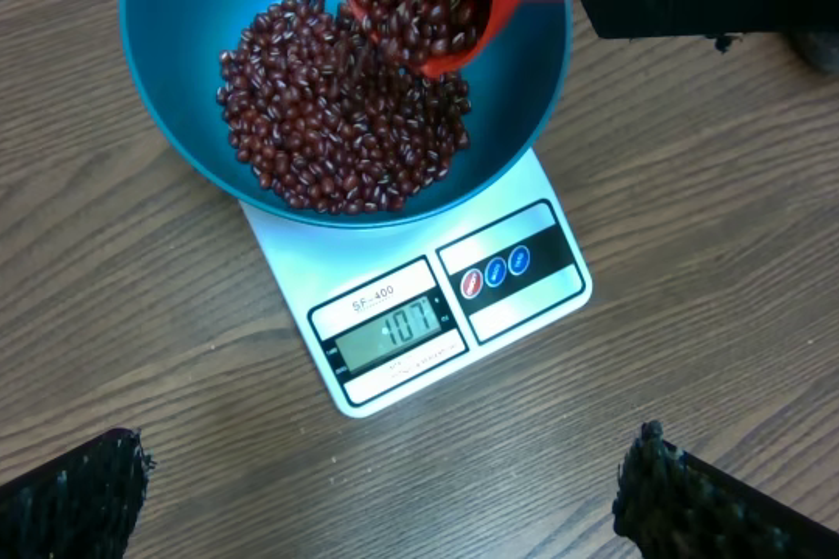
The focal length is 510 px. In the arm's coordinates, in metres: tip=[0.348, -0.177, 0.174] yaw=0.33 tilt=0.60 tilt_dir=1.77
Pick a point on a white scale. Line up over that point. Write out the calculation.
White scale: at (288, 255)
Going straight down, the gripper lands at: (361, 390)
Error right in the image: about -0.038 m
Error up in the image: about 0.067 m
Image right, in the arm's axes = (cos(yaw), sin(yaw)) = (cos(0.33), sin(0.33)) = (0.946, 0.324)
Image up, in the arm's axes = (-sin(yaw), cos(yaw)) = (-0.324, 0.946)
Move = error right * image right + error up * image up = -0.038 * (0.946, 0.324) + 0.067 * (-0.324, 0.946) = (-0.058, 0.051) m
New position = tip + move = (0.348, -0.177) + (-0.058, 0.051) = (0.290, -0.126) m
Distance to move = sqrt((-0.058)^2 + 0.051^2) = 0.077 m
Lined up to begin with (within 0.02 m)? 0.077 >= 0.02, so no
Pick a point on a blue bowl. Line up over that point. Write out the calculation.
Blue bowl: at (173, 78)
Going straight down, the gripper lands at: (361, 390)
Error right in the image: about -0.081 m
Error up in the image: about 0.129 m
Image right, in the arm's axes = (cos(yaw), sin(yaw)) = (cos(0.33), sin(0.33)) = (0.946, 0.324)
Image up, in the arm's axes = (-sin(yaw), cos(yaw)) = (-0.324, 0.946)
Move = error right * image right + error up * image up = -0.081 * (0.946, 0.324) + 0.129 * (-0.324, 0.946) = (-0.118, 0.096) m
New position = tip + move = (0.348, -0.177) + (-0.118, 0.096) = (0.230, -0.081) m
Distance to move = sqrt((-0.118)^2 + 0.096^2) = 0.152 m
Lined up to begin with (within 0.02 m)? 0.152 >= 0.02, so no
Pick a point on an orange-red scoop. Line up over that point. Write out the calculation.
Orange-red scoop: at (428, 28)
Going straight down, the gripper lands at: (361, 390)
Error right in the image: about 0.015 m
Error up in the image: about 0.120 m
Image right, in the arm's axes = (cos(yaw), sin(yaw)) = (cos(0.33), sin(0.33)) = (0.946, 0.324)
Image up, in the arm's axes = (-sin(yaw), cos(yaw)) = (-0.324, 0.946)
Move = error right * image right + error up * image up = 0.015 * (0.946, 0.324) + 0.120 * (-0.324, 0.946) = (-0.025, 0.118) m
New position = tip + move = (0.348, -0.177) + (-0.025, 0.118) = (0.323, -0.059) m
Distance to move = sqrt((-0.025)^2 + 0.118^2) = 0.121 m
Lined up to begin with (within 0.02 m)? 0.121 >= 0.02, so no
